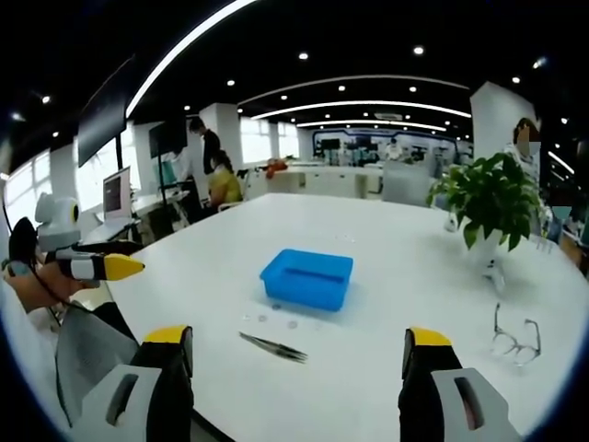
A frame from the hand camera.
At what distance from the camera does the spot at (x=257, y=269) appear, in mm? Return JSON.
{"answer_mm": 483}

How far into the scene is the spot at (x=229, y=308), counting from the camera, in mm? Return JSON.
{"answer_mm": 355}

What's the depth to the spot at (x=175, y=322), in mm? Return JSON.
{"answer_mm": 305}

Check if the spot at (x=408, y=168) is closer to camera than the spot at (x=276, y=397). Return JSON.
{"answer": false}

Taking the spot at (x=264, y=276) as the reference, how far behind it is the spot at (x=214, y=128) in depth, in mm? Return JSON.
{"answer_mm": 3127}

